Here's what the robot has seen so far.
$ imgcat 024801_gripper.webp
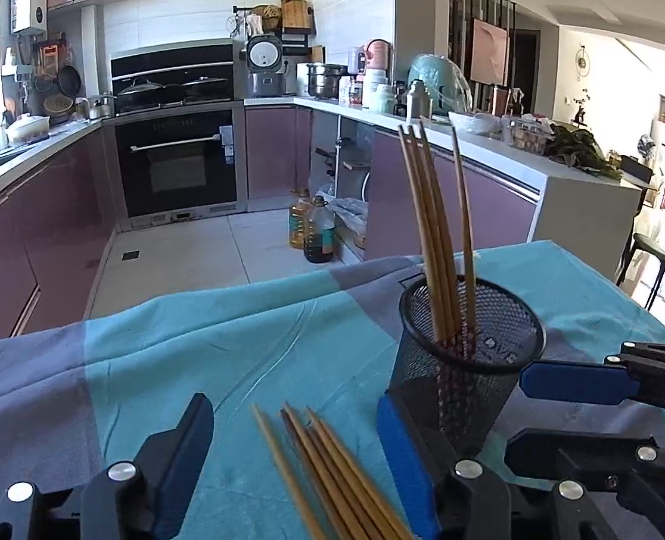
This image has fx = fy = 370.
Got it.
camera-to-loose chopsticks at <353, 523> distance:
161 mm.
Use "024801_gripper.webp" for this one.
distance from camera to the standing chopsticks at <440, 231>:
209 mm.
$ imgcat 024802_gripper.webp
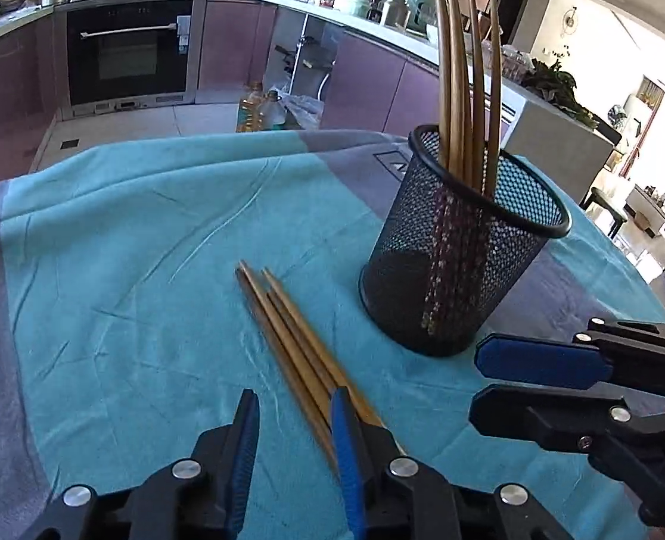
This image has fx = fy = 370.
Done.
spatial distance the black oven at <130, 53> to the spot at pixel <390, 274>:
2319 mm.
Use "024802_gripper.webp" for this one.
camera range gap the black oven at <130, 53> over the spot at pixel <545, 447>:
1582 mm.
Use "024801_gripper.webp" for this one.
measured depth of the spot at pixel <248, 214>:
2455 mm.
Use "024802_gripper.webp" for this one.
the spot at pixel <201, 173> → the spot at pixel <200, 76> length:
2229 mm.
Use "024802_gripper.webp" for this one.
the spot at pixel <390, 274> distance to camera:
184 mm.
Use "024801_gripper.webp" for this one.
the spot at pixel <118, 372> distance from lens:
234 mm.
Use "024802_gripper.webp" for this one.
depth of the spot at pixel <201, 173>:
249 mm.
